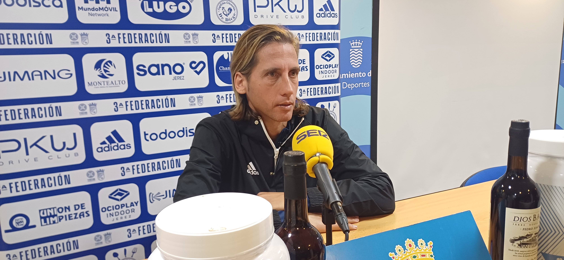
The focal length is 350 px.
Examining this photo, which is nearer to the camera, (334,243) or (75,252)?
(334,243)

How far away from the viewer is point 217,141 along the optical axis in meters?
1.60

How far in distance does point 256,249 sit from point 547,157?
0.58m

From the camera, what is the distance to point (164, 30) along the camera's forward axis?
2068 mm

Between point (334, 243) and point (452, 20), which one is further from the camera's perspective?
point (452, 20)

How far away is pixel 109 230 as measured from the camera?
6.82 ft

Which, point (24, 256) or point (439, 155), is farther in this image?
point (439, 155)

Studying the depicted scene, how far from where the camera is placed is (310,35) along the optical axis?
2439 mm

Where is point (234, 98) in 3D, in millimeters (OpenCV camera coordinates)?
(-312, -208, 2297)

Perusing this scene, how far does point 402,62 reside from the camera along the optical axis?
2838 millimetres

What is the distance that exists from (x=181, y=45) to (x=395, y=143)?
1.89 m

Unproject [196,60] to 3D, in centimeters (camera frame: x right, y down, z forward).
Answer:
(-53, -43, 216)

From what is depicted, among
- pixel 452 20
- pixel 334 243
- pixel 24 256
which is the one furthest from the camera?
pixel 452 20

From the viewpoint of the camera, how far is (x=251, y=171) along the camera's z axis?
1.64 meters

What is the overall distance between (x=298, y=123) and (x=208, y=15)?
37.9 inches

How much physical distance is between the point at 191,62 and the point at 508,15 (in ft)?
9.70

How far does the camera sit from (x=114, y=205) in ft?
6.81

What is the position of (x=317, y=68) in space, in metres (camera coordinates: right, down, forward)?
(0.25, -0.44, 2.49)

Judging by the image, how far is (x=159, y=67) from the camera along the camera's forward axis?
6.84 ft

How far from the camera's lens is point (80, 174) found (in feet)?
6.50

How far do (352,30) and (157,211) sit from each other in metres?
1.87

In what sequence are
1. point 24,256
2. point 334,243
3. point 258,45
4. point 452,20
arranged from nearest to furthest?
1. point 334,243
2. point 258,45
3. point 24,256
4. point 452,20

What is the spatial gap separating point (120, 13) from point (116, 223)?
48.4 inches
